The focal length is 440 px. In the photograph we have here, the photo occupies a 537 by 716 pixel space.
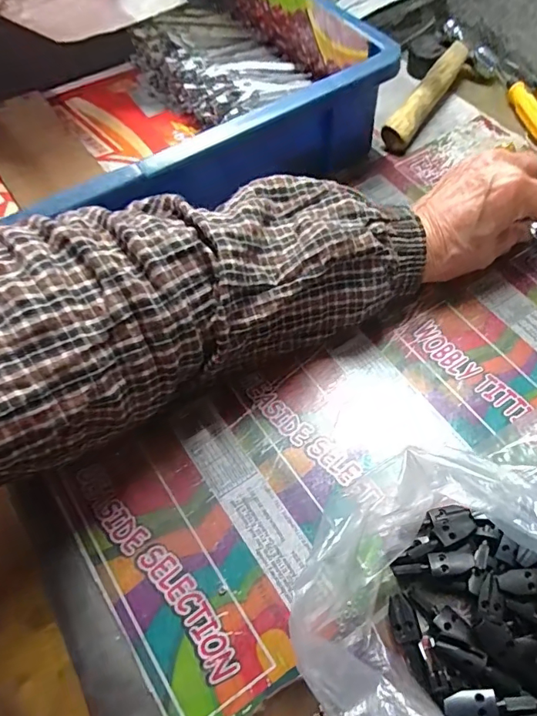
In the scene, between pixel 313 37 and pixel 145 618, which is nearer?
pixel 145 618

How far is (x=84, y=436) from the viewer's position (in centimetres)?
24.5

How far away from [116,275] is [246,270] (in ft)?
0.209

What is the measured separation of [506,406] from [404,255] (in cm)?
11.6

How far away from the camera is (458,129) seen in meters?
0.431

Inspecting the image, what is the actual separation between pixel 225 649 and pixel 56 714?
0.273 ft

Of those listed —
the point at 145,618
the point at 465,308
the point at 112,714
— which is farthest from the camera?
the point at 465,308

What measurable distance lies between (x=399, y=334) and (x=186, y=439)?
160mm

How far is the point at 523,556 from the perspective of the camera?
0.197m

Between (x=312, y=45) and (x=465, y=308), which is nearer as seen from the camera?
(x=465, y=308)

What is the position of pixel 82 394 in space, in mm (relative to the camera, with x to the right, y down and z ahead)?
(-81, 21, 219)

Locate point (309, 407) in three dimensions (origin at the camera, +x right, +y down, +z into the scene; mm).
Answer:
(29, 35, 287)

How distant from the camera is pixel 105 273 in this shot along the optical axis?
0.764ft

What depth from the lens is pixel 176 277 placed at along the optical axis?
0.810 feet

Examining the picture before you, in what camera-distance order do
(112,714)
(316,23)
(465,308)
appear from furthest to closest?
(316,23) > (465,308) > (112,714)

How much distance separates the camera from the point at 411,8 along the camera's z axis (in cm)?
50.4

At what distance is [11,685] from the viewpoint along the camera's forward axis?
0.216 meters

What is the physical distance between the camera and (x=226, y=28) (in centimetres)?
49.3

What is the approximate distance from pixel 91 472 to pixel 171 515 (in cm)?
5.8

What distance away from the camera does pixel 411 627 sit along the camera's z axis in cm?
19.0

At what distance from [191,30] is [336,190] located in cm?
29.0

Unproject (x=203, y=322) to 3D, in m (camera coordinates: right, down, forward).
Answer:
(-0.031, -0.014, 0.258)

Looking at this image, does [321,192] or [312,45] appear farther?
[312,45]
